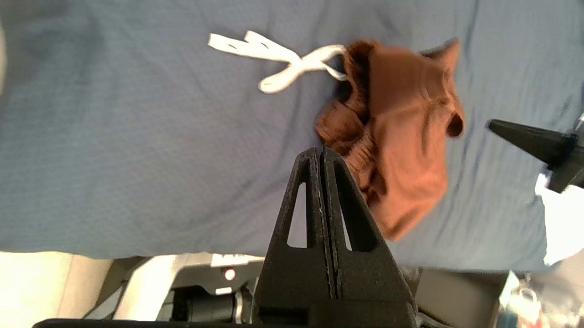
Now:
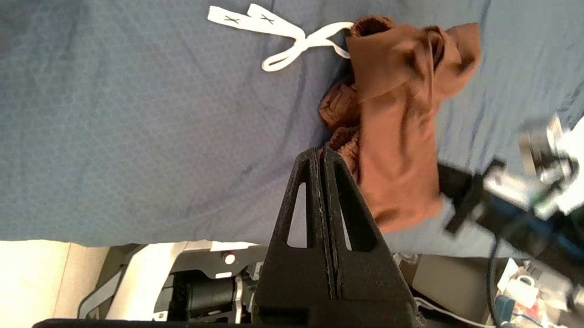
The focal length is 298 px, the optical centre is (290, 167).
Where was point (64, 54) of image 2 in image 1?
[79, 79]
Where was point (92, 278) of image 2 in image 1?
[92, 295]
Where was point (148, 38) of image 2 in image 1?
[155, 63]
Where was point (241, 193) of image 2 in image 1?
[240, 206]
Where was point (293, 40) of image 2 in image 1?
[287, 63]
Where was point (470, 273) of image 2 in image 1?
[472, 289]
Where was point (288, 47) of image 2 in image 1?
[283, 69]
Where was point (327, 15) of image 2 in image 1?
[319, 39]
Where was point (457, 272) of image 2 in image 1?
[459, 286]
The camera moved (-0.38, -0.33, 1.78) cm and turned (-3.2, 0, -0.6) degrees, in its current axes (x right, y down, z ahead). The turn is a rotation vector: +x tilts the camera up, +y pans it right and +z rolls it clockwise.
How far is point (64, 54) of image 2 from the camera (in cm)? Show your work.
Match in image 1: (79, 79)
Lens distortion: small
Corrected for the turn = (79, 79) rotated by (3.2, 0, 0.6) degrees = (76, 58)
Parallax in x = 76 - 64 = 12 px
Pixels from centre = 76 - 290 = -214 px
Depth = (focal length × move right - pixels from centre × move ahead) / parallax = (298 × (-0.38) - (-214) × 1.78) / 12 = (-113.24 - (-380.92)) / 12 = 267.68 / 12 = 22.3 cm
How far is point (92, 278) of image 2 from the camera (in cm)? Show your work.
Match in image 1: (92, 295)
Lens distortion: small
Corrected for the turn = (92, 295) rotated by (3.2, 0, 0.6) degrees = (95, 274)
Parallax in y = 274 - 278 = -4 px, too small to triangulate
Depth ≈ 75.2 cm
